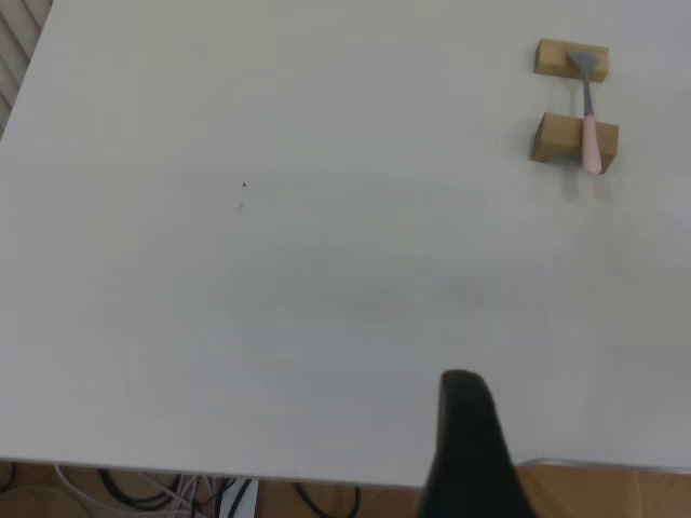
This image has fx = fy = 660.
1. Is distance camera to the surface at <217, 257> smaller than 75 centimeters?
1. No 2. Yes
2
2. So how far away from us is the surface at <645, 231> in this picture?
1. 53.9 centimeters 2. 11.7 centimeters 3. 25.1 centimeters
1
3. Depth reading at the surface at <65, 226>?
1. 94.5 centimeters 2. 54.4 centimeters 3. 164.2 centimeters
2
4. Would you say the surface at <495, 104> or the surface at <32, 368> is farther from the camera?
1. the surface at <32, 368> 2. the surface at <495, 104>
2
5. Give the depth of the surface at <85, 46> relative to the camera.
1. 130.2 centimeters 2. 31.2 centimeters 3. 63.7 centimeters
3
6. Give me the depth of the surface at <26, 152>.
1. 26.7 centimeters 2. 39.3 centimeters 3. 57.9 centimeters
3
